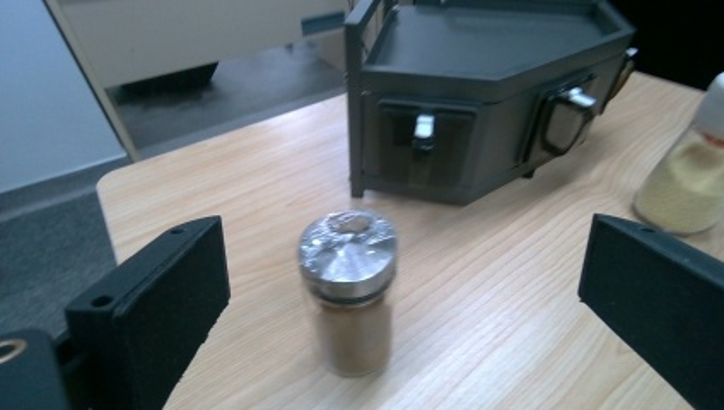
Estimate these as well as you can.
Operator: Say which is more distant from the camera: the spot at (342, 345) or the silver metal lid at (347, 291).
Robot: the spot at (342, 345)
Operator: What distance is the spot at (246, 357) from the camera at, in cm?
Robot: 25.7 centimeters
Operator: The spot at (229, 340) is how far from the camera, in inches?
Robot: 10.5 inches
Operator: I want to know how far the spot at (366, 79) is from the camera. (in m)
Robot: 0.292 meters
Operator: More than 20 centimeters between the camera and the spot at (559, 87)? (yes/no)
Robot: yes
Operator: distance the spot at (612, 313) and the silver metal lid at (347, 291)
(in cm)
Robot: 12.8 centimeters
